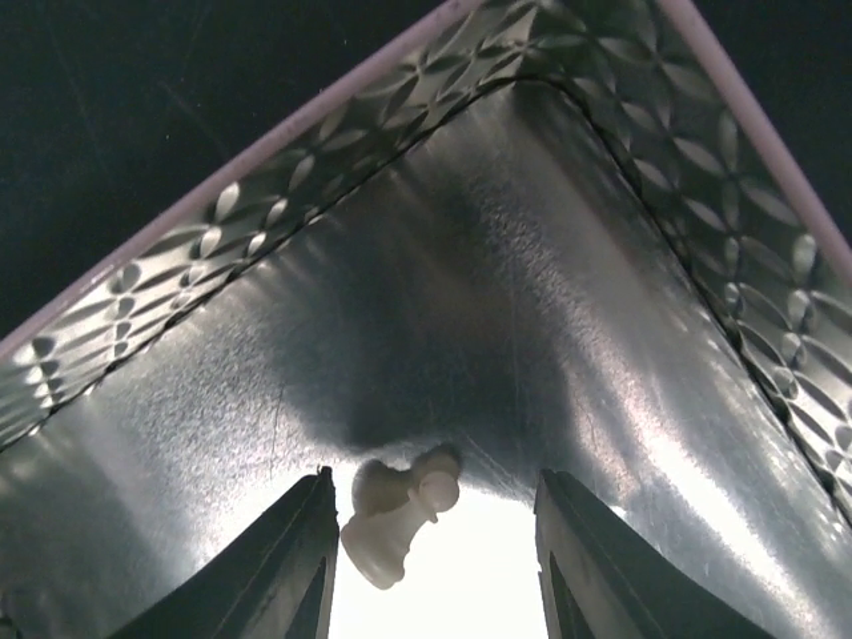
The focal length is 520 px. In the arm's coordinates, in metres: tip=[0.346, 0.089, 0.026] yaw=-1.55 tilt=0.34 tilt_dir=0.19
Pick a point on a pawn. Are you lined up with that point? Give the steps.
Pawn: pixel (377, 539)
Spot straight below the gripper: (438, 481)
Gap right in the image ≈ -0.012 m
Gap up in the image ≈ -0.010 m
Image right, in the arm's axes = (cos(yaw), sin(yaw)) = (cos(-1.55), sin(-1.55)) = (0.021, -1.000)
Image up, in the arm's axes = (-sin(yaw), cos(yaw)) = (1.000, 0.021)
Move = gap right * image right + gap up * image up = -0.012 * (0.021, -1.000) + (-0.010) * (1.000, 0.021) = (-0.010, 0.012) m
New position = tip + move = (0.346, 0.089) + (-0.010, 0.012) = (0.336, 0.101) m
Length of the move = sqrt((-0.010)^2 + 0.012^2) = 0.016 m
Lined up (within 0.02 m)? 0.016 < 0.02, so yes
